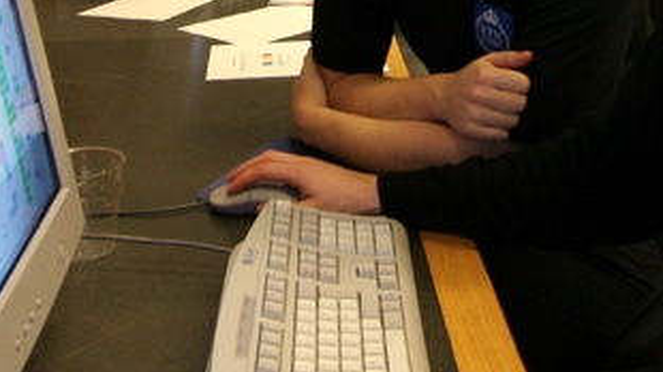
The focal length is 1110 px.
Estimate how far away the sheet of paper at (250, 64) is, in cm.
184.1
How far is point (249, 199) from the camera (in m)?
1.179
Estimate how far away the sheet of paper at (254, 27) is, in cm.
210.9
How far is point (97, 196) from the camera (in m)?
1.196
